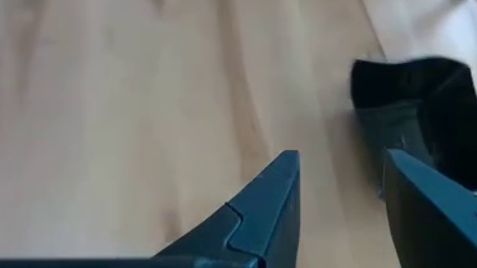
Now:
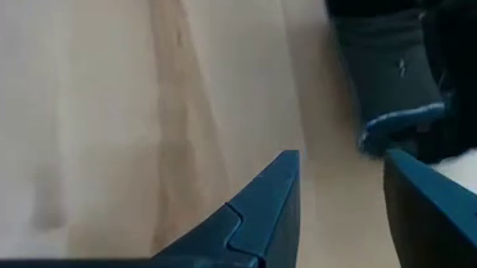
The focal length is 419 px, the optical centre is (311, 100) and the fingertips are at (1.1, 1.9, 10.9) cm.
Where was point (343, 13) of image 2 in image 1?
[362, 105]
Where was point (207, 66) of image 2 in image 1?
[271, 144]
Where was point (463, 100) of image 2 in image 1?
[448, 161]
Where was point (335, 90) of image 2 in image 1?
[359, 160]
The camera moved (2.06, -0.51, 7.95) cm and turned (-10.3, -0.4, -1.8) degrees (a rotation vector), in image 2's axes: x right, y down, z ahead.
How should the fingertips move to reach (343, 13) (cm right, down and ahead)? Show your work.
Match in image 1: (362, 105)
Lens distortion: small
With the camera's turn undone = (362, 105) rotated by (10.3, 0.4, 1.8) degrees = (367, 31)
Disparity in x = 367 - 343 = 24 px
Pixels from centre = 367 - 311 = 56 px
Depth = (focal length * move right - pixels from centre * move ahead) / disparity = (419 * 2.06 - 56 * 7.95) / 24 = (863.14 - 445.2) / 24 = 417.94 / 24 = 17.4 cm
Right of the camera = (x - centre x) * depth / focal length = (343 - 311) * 17.4 / 419 = 1.3 cm
Down from the camera = (y - centre y) * depth / focal length = (13 - 100) * 17.4 / 419 = -3.6 cm
From the fingertips = (right, down, depth) - fingertips = (1.3, -3.6, 17.4) - (1.1, 1.9, 10.9) = (0.2, -5.5, 6.5) cm
Between the fingers? no
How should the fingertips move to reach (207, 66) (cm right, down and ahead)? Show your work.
Match in image 1: (271, 144)
Lens distortion: small
With the camera's turn undone = (271, 144) rotated by (10.3, 0.4, 1.8) degrees = (274, 67)
Disparity in x = 274 - 207 = 67 px
Pixels from centre = 274 - 311 = -37 px
Depth = (focal length * move right - pixels from centre * move ahead) / disparity = (419 * 2.06 - (-37) * 7.95) / 67 = (863.14 - (-294.15)) / 67 = 1157.29 / 67 = 17.3 cm
Right of the camera = (x - centre x) * depth / focal length = (207 - 311) * 17.3 / 419 = -4.3 cm
Down from the camera = (y - centre y) * depth / focal length = (66 - 100) * 17.3 / 419 = -1.4 cm
From the fingertips = (right, down, depth) - fingertips = (-4.3, -1.4, 17.3) - (1.1, 1.9, 10.9) = (-5.4, -3.3, 6.4) cm
Between the fingers? no
